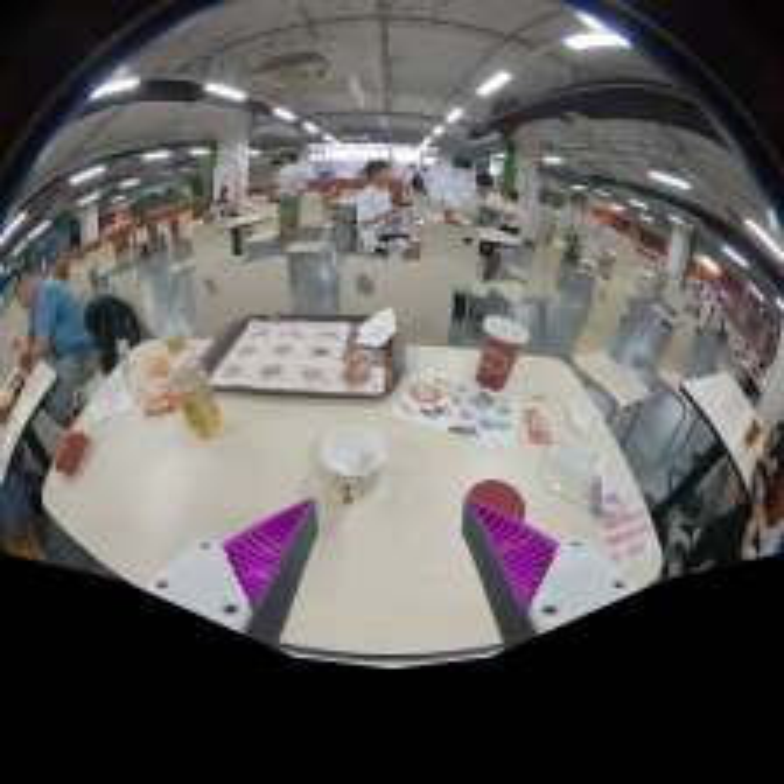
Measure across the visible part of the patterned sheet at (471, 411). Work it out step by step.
Physical size ≈ 20.9 cm
Edges: (406, 391), (516, 426)
Size in pixels = sqrt((516 - 406)^2 + (426 - 391)^2) = 115 px
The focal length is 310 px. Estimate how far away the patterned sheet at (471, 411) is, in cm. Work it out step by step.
Depth = focal length * physical size / size in pixels = 310 * 20.9 / 115 = 56.3 cm
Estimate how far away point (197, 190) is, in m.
4.660
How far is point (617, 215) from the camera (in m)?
4.786
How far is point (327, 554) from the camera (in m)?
0.316
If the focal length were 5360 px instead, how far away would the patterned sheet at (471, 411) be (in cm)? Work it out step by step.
Depth = focal length * physical size / size in pixels = 5360 * 20.9 / 115 = 974.1 cm
